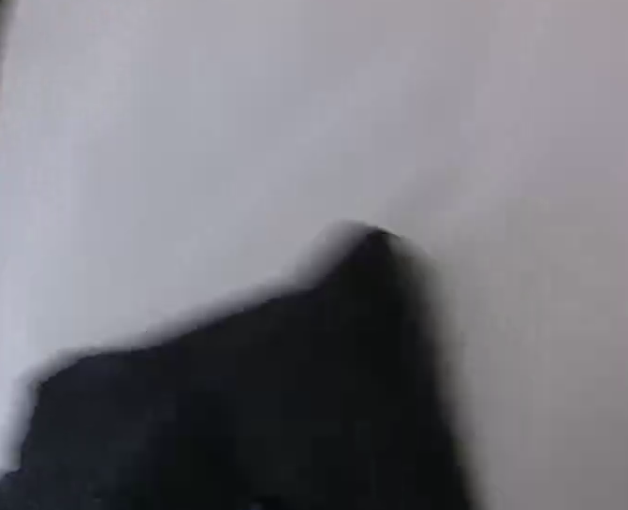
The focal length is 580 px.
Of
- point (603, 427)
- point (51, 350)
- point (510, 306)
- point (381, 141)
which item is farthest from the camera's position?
point (51, 350)

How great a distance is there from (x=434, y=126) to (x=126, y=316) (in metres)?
0.162

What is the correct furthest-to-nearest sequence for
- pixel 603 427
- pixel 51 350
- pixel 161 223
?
pixel 51 350, pixel 161 223, pixel 603 427

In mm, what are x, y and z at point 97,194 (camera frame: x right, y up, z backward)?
(-115, 36, -297)

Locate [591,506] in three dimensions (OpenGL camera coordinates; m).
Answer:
(0.051, -0.040, -0.086)

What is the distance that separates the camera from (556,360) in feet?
0.327

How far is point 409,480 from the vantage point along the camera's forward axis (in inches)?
3.88

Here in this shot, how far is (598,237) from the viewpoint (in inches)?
3.88

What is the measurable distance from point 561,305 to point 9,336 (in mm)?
416

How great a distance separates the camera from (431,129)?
134 millimetres

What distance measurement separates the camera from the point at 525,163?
113 mm

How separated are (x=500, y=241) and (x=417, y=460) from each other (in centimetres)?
4.7

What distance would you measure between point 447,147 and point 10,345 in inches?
15.25

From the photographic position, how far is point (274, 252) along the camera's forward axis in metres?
0.170

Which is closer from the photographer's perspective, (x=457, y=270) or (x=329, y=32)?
(x=457, y=270)

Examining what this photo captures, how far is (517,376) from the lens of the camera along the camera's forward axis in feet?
0.344

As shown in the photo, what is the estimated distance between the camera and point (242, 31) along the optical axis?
212mm

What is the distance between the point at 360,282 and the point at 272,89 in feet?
0.304

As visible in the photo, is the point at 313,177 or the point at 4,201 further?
the point at 4,201

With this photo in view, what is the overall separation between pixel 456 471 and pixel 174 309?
0.444 ft

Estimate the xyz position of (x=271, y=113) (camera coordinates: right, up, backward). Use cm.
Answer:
(-1.2, 4.7, -18.6)

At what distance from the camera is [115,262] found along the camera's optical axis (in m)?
0.259

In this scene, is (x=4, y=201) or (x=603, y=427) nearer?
(x=603, y=427)
